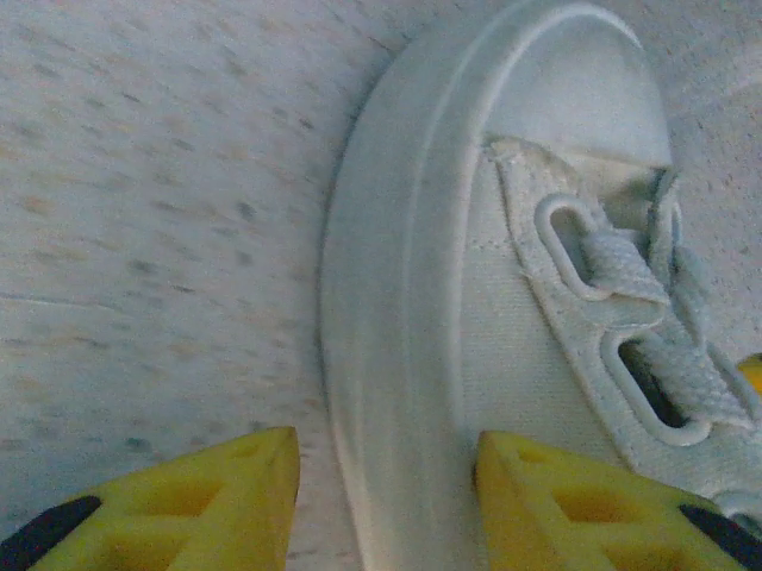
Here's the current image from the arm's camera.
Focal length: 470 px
Relative to where the gripper currently aims, the shoe @ <512, 282> lies 28 mm to the right and 25 mm up.
The approach-axis offset between the TCP and the shoe @ <512, 282> is 28 mm.
